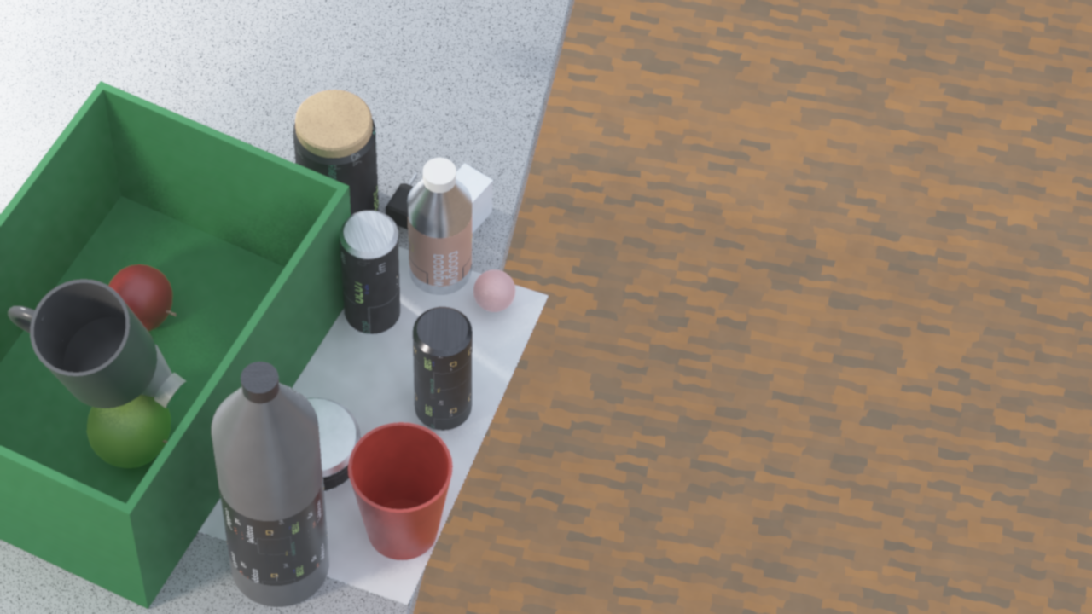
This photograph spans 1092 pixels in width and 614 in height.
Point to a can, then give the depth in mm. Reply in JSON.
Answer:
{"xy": [370, 272], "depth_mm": 2569}

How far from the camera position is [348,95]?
2.639m

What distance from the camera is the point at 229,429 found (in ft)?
7.546

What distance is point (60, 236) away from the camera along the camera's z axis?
8.672 feet

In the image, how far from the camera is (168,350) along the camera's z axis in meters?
2.641

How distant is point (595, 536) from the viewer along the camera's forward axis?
354.3cm

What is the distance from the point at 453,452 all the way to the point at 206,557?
0.245m

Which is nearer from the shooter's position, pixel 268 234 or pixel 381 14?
pixel 268 234

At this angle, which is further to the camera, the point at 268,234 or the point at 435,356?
the point at 268,234

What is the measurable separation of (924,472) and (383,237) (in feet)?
4.106

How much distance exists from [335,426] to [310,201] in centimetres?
20.7

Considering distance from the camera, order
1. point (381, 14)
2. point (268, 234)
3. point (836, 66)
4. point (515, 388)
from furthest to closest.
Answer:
1. point (836, 66)
2. point (515, 388)
3. point (381, 14)
4. point (268, 234)

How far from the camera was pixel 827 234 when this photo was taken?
3809mm

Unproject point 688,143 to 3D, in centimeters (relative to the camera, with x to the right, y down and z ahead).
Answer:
(19.5, -22.4, 388.7)

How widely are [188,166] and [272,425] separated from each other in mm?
431

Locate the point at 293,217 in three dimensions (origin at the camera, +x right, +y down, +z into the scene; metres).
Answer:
(-0.234, -0.083, 2.618)

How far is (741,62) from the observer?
156.21 inches

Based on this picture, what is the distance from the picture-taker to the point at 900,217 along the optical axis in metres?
3.826
